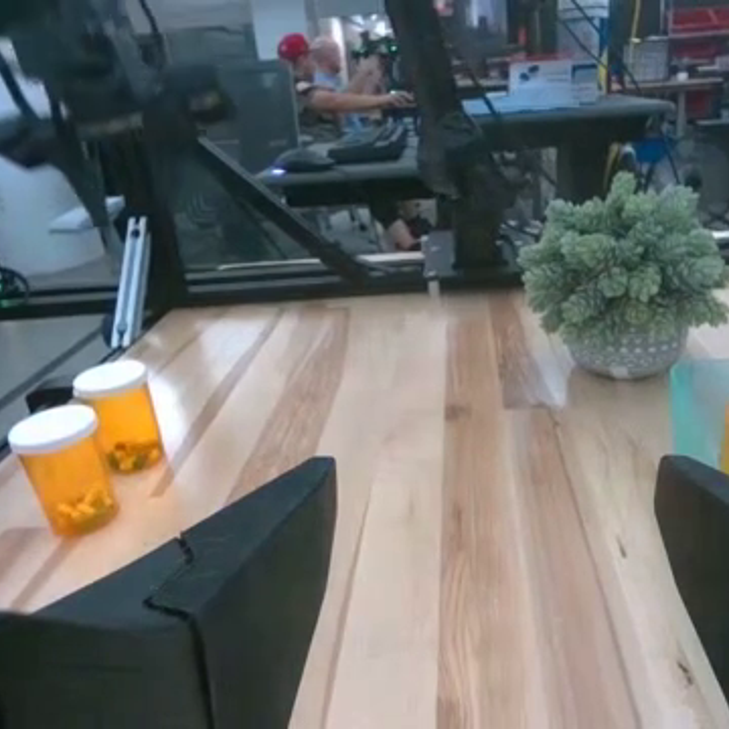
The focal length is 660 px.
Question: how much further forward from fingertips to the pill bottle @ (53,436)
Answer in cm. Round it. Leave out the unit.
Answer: 22

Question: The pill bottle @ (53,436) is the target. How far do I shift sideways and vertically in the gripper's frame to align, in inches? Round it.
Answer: left 8; down 4

